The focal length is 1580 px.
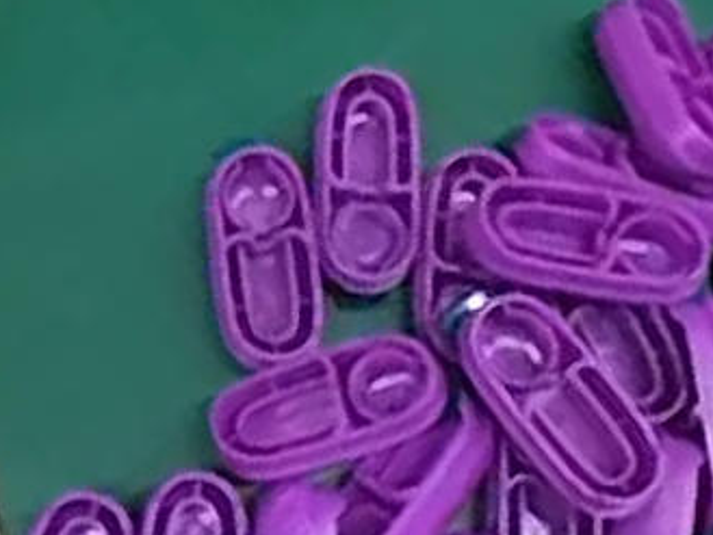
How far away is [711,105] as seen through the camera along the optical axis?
25.1 cm

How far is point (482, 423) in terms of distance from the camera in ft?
0.76

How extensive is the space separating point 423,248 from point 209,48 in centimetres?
5.5

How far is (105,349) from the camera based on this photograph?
0.26 m

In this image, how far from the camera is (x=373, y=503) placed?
0.23 metres

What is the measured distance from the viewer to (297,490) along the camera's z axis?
0.23m

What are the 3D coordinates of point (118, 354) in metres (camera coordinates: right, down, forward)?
(-0.039, 0.014, 0.256)

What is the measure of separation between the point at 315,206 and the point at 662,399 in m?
0.06

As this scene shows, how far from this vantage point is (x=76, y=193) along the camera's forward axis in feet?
0.84

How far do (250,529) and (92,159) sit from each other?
0.226 ft

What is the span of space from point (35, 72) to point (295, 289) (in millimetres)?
59

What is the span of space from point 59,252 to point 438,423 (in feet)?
0.22

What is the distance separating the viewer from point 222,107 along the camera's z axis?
26.7 cm

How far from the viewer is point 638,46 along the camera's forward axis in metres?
0.25

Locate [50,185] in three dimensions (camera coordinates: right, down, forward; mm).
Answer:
(-50, -13, 256)

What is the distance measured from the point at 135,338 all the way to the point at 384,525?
5.3 centimetres

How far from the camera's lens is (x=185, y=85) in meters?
0.27

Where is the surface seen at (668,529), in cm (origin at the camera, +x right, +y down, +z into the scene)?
(4.3, 3.7, 23.4)
